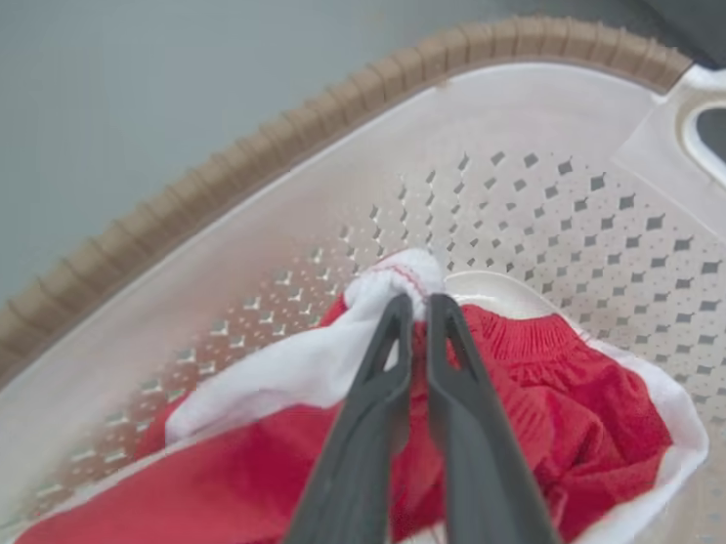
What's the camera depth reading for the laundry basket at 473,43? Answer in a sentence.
The distance from the camera to the laundry basket at 473,43 is 13.3 cm.
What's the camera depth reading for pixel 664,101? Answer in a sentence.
The distance from the camera to pixel 664,101 is 13.4 cm.
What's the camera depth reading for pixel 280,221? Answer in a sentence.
The distance from the camera to pixel 280,221 is 14.5 cm.
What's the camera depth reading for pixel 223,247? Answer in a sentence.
The distance from the camera to pixel 223,247 is 13.6 cm.
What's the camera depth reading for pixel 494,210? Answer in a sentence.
The distance from the camera to pixel 494,210 is 20.2 cm.
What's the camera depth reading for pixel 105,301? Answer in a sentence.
The distance from the camera to pixel 105,301 is 11.9 cm.
